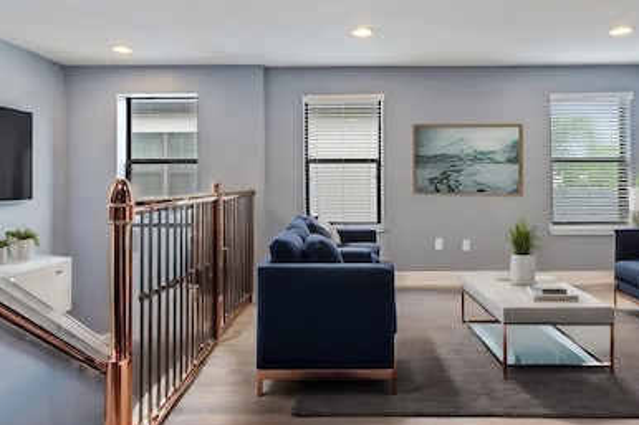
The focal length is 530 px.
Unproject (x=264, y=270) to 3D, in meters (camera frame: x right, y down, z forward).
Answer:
(-0.30, 0.31, 2.98)

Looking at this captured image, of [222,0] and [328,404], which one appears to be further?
[222,0]

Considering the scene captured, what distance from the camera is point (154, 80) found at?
5811 mm

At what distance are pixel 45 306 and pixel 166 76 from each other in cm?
308

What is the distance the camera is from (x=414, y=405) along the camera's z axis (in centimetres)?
286

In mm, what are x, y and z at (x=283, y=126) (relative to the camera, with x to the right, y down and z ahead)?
(-393, -978, 5927)

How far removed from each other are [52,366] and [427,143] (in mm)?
4103

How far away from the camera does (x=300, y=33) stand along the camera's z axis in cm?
440

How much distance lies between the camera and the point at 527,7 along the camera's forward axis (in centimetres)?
362

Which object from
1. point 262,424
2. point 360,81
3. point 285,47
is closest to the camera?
point 262,424

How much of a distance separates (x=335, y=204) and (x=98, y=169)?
262cm

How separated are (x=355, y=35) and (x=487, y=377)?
9.42 ft

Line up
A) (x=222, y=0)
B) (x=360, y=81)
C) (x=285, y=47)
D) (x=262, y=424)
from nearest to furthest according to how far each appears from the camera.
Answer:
1. (x=262, y=424)
2. (x=222, y=0)
3. (x=285, y=47)
4. (x=360, y=81)

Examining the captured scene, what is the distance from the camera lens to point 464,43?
15.4 ft

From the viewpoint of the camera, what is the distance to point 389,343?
9.82 ft

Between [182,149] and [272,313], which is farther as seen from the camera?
[182,149]

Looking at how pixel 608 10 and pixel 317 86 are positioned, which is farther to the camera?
pixel 317 86

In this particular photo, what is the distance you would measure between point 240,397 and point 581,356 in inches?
90.0

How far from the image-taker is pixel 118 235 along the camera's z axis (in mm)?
2355

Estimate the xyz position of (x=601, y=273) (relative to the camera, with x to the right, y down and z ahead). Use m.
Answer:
(3.14, 0.67, 5.78)

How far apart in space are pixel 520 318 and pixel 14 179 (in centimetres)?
445

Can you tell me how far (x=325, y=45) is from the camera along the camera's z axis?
189 inches

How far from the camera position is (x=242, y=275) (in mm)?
5337
